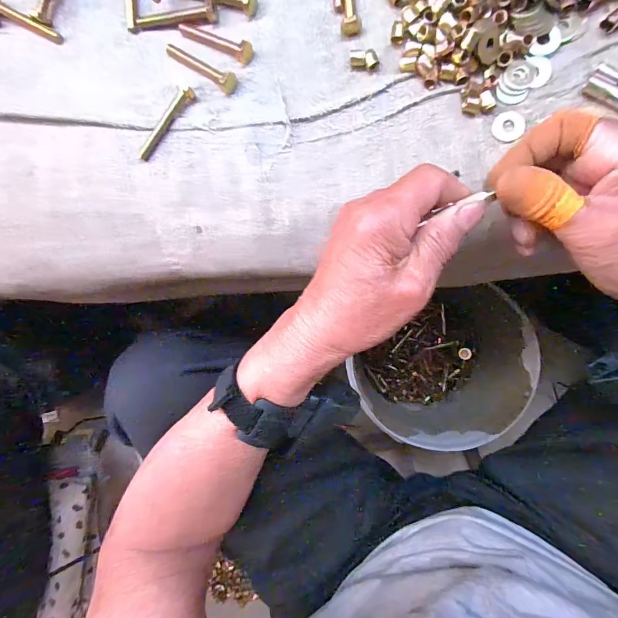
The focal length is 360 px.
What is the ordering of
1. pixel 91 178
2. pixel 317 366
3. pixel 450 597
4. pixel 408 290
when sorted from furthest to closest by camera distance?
1. pixel 91 178
2. pixel 450 597
3. pixel 317 366
4. pixel 408 290

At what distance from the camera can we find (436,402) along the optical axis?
707mm

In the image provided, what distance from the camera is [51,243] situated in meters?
0.29

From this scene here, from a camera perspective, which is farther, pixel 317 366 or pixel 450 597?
pixel 450 597

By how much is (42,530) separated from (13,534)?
4.4 cm

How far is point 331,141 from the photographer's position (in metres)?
0.27

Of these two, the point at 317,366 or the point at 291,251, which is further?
the point at 291,251

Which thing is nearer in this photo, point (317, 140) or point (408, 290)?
point (408, 290)

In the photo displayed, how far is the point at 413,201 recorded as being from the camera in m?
0.18

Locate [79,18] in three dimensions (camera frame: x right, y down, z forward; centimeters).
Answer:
(-18.8, -23.7, 29.0)

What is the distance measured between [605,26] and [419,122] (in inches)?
5.17

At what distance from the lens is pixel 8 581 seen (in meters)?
0.48

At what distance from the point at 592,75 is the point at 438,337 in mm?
497

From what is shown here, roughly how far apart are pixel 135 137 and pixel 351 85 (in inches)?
6.71

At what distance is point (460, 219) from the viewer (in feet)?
0.63

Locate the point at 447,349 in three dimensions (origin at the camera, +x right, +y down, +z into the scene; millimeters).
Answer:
(269, 80, 692)

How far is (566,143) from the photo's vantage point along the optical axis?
7.23 inches

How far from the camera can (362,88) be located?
260 millimetres

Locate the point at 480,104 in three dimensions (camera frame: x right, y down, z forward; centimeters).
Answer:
(11.9, -14.2, 24.6)

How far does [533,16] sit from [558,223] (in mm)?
163

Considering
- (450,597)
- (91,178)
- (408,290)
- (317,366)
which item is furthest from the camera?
(91,178)

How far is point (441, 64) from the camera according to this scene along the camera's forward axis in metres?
0.25

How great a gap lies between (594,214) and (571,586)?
30.2 centimetres
